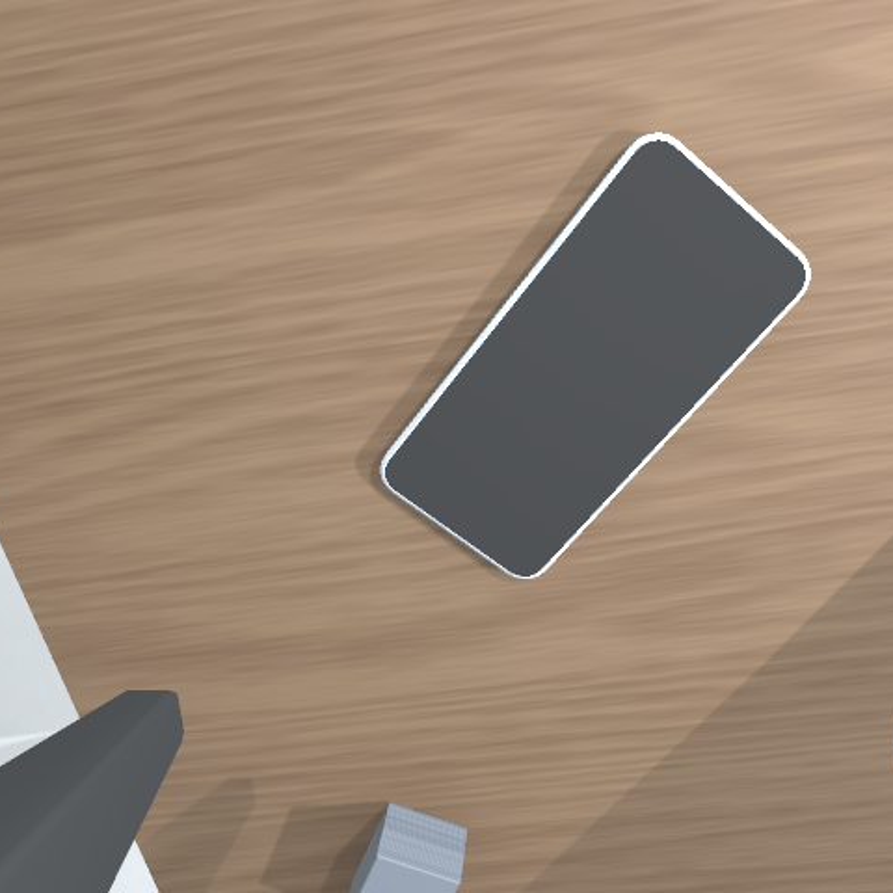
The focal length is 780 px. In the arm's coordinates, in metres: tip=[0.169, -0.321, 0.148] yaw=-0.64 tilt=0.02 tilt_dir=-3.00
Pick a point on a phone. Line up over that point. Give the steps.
Phone: pixel (596, 358)
Where the gripper would land: (546, 373)
Error right in the image ≈ 0.017 m
Error up in the image ≈ 0.006 m
Image right, in the arm's axes = (cos(yaw), sin(yaw)) = (cos(-0.64), sin(-0.64)) = (0.802, -0.597)
Image up, in the arm's axes = (-sin(yaw), cos(yaw)) = (0.597, 0.802)
Move = error right · image right + error up · image up = 0.017 · (0.802, -0.597) + 0.006 · (0.597, 0.802) = (0.017, -0.005) m
Goal = tip + move = (0.169, -0.321) + (0.017, -0.005) = (0.186, -0.326) m
Length of the move = √(0.017² + (-0.005)²) = 0.018 m
Already lined up (within 0.02 m)? 0.018 < 0.02, so yes
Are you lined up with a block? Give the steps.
Block: pixel (412, 854)
Where the gripper would land: (546, 373)
Error right in the image ≈ -0.054 m
Error up in the image ≈ -0.212 m
Image right, in the arm's axes = (cos(yaw), sin(yaw)) = (cos(-0.64), sin(-0.64)) = (0.802, -0.597)
Image up, in the arm's axes = (-sin(yaw), cos(yaw)) = (0.597, 0.802)
Move = error right · image right + error up · image up = -0.054 · (0.802, -0.597) + (-0.212) · (0.597, 0.802) = (-0.170, -0.138) m
Goal = tip + move = (0.169, -0.321) + (-0.170, -0.138) = (-0.001, -0.459) m
Length of the move = √((-0.170)² + (-0.138)²) = 0.219 m
Lined up (within 0.02 m)? 0.219 ≥ 0.02, so no
